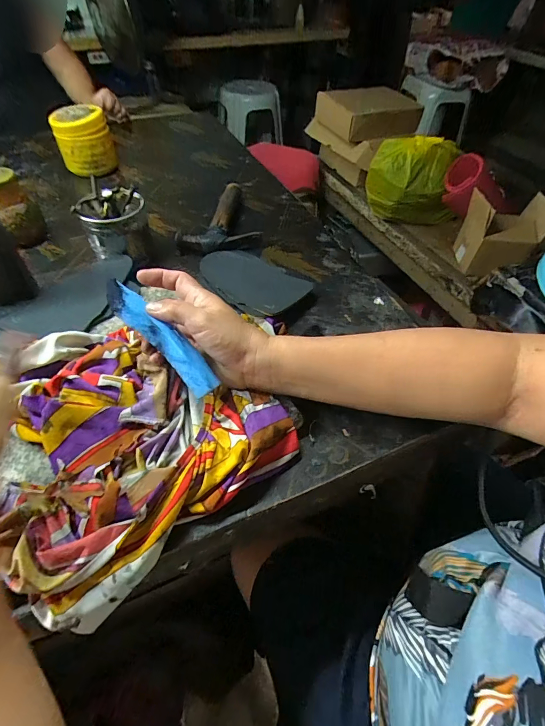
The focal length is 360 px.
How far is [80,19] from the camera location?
175.2 centimetres

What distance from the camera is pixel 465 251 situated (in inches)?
37.34

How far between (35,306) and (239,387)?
280mm

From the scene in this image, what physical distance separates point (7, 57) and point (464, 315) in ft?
4.38

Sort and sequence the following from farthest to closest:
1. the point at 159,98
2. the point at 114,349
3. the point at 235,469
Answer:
the point at 159,98, the point at 114,349, the point at 235,469

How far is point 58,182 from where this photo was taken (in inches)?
26.97

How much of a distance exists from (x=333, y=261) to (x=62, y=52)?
95.5cm

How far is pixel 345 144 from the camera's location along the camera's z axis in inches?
44.52

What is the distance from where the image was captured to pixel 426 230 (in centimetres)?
109.4

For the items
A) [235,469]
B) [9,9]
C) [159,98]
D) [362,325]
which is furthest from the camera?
[159,98]

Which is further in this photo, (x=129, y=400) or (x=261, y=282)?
(x=261, y=282)

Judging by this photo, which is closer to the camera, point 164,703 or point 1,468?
point 1,468

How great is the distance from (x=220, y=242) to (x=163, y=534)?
38.9 cm

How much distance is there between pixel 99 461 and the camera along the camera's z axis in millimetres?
288

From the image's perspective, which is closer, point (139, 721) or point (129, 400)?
point (129, 400)

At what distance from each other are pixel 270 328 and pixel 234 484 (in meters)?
0.19

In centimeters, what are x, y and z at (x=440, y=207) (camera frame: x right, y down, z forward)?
(47.8, -44.2, 103.2)

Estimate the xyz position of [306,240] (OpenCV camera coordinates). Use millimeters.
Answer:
(53, -190, 560)

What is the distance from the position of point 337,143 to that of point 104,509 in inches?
48.80

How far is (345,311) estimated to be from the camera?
455mm

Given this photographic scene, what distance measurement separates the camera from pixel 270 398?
336mm

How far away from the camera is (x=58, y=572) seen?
0.25 metres

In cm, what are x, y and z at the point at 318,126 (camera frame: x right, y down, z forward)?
(14.9, -76.4, 117.3)
